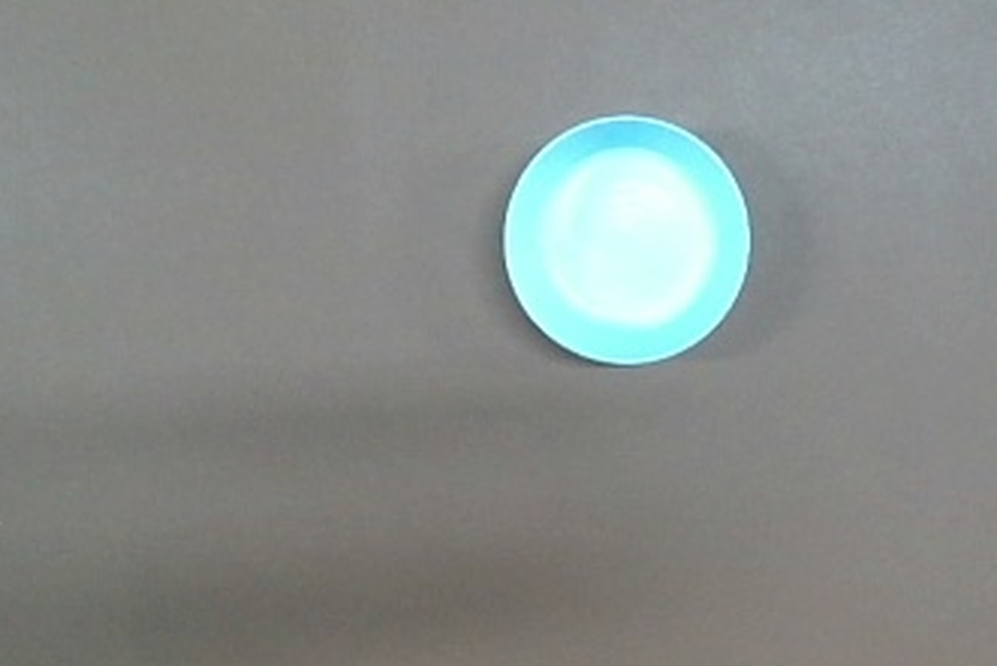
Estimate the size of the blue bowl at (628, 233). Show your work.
Actual size ≈ 12.2 cm
Edge pixels: (626, 119), (626, 363)
Size in pixels = 363 - 119 = 244 px
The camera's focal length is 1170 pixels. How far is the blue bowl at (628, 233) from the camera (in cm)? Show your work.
Depth = focal length · actual size / size in pixels = 1170 · 12.2 / 244 = 58.5 cm
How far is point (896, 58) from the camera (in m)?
0.59
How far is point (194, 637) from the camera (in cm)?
65.9
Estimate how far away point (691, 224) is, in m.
0.60
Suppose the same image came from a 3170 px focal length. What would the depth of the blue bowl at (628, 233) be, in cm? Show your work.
Depth = focal length · actual size / size in pixels = 3170 · 12.2 / 244 = 158.5 cm
